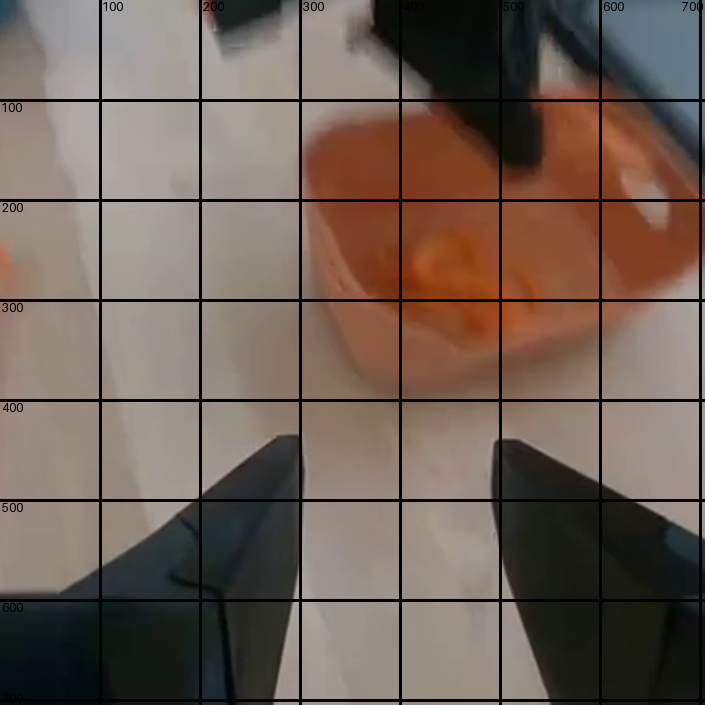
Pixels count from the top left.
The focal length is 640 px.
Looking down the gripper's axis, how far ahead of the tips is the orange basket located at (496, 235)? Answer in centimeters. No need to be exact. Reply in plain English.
The along-axis distance from the fingertips to the orange basket located at (496, 235) works out to 21 centimetres.
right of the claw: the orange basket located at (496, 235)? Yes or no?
yes
